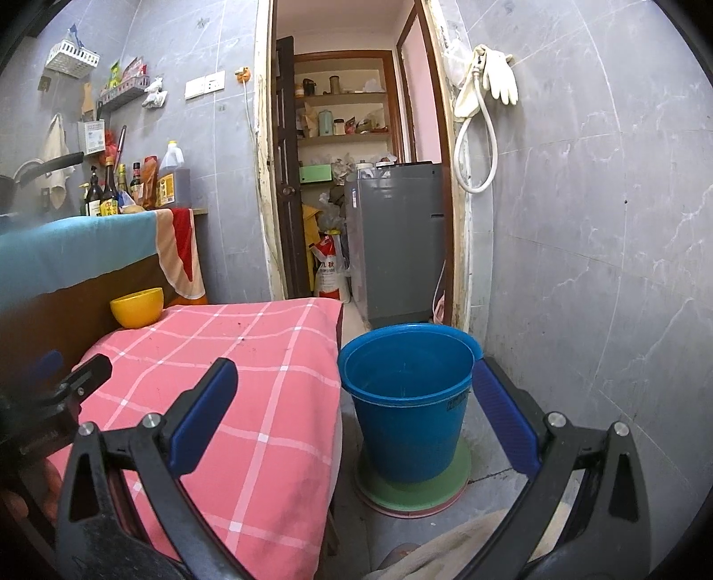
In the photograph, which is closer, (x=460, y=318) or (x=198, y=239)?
(x=198, y=239)

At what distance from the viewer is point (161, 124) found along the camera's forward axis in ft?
2.42

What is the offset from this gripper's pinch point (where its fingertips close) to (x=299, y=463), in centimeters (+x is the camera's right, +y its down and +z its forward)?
(-4.8, 12.7, 7.7)

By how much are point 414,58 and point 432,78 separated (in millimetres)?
885

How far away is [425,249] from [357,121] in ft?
4.42

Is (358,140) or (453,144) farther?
(358,140)

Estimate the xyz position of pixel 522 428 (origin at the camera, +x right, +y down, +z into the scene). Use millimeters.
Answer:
(52, 45, 63)

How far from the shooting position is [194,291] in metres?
0.73

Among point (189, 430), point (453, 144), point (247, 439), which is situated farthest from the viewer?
point (453, 144)

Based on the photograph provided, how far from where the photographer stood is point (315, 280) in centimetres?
189.6

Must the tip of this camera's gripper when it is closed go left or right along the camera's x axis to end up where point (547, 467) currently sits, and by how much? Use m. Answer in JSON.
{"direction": "right", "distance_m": 0.050}

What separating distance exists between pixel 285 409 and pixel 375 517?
20.15 inches

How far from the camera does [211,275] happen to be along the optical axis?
3.008 feet

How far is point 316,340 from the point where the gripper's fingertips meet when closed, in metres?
0.26

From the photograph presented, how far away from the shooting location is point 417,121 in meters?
1.65

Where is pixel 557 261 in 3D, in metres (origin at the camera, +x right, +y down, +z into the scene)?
(0.559, -0.059, 0.585)

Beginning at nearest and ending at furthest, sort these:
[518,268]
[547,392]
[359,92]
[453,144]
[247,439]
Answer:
[247,439]
[547,392]
[518,268]
[453,144]
[359,92]

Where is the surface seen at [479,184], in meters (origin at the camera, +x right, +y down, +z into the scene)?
(0.469, -0.361, 0.881)

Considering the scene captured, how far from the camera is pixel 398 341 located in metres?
0.59

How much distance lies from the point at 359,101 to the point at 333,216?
1.07 metres

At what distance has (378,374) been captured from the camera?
0.59 metres

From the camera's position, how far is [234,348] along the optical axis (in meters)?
0.38

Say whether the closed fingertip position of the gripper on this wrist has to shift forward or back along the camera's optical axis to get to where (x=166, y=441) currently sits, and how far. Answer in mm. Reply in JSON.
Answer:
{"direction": "back", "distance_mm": 75}

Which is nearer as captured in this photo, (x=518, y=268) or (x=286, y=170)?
(x=518, y=268)

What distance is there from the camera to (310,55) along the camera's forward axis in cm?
165.5

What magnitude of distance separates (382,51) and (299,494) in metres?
2.62

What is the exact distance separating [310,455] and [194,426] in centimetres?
19.3
